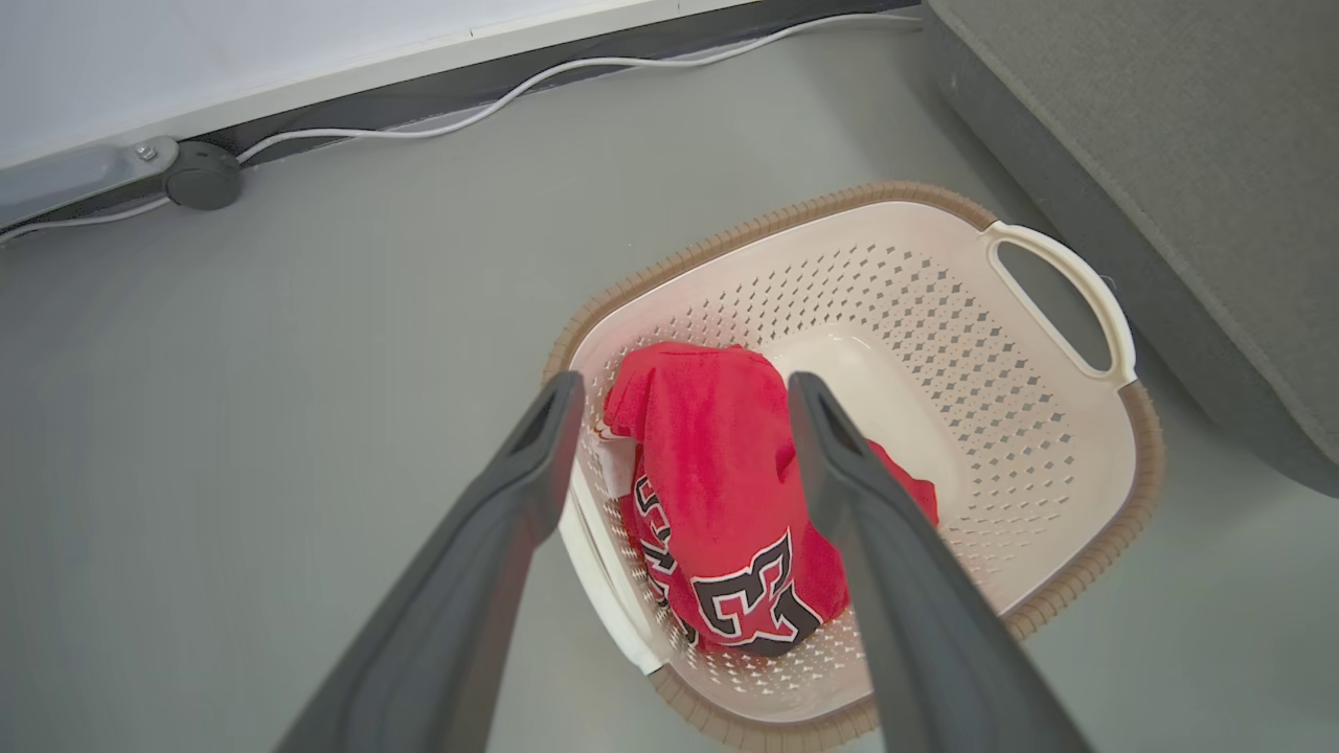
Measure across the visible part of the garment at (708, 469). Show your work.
True size ~ 16.2 cm
Endpoints: (668, 343), (768, 655)
Size in the image = sqrt((768 - 668)**2 + (655 - 343)**2) = 328 px
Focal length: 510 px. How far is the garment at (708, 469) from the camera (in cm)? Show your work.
Distance = focal length * true size / size in the image = 510 * 16.2 / 328 = 25.2 cm
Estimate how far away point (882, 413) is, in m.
0.375
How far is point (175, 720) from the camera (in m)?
0.273
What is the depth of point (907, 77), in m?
0.512
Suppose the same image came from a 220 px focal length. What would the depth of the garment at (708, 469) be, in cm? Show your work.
Distance = focal length * true size / size in the image = 220 * 16.2 / 328 = 10.9 cm
